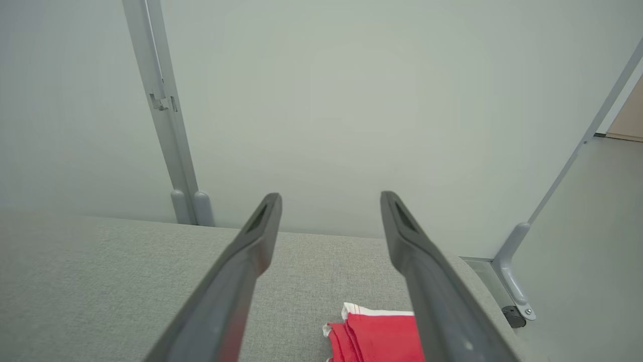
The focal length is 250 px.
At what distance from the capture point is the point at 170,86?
21.72 inches

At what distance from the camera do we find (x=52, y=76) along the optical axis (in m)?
0.543

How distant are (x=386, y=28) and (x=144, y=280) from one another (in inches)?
22.82

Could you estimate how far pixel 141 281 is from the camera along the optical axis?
0.312 m

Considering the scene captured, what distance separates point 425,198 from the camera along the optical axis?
676 millimetres

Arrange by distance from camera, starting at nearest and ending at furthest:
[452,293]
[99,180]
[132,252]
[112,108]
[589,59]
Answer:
1. [452,293]
2. [132,252]
3. [589,59]
4. [112,108]
5. [99,180]

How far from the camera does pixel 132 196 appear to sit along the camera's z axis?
2.353 feet

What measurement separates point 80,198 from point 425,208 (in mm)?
1025

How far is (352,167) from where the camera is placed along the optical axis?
637mm

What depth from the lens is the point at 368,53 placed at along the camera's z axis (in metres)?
0.501

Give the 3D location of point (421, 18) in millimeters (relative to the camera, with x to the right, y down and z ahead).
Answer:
(193, -309, 467)

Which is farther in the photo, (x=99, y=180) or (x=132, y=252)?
(x=99, y=180)

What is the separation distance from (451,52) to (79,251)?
0.730 m

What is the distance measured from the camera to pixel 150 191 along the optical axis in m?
0.706

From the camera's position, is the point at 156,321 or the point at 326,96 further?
the point at 326,96

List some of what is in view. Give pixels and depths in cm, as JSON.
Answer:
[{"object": "folded garment", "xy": [382, 337], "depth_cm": 23.5}]

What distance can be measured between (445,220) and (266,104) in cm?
58.4

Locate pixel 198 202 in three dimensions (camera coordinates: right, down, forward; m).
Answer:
(-0.354, 0.066, 0.713)
